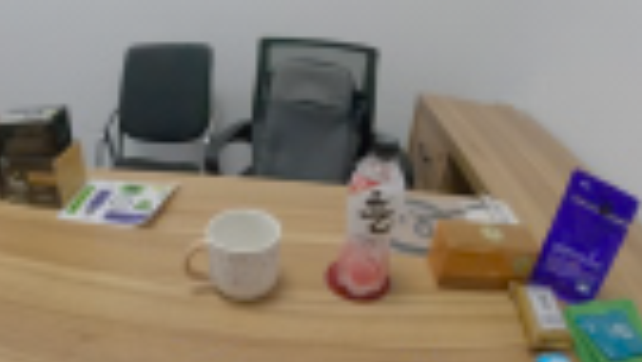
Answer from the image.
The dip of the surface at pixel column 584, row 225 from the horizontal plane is 81 degrees.
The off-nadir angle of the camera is 62 degrees.
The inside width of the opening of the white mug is 85 millimetres.
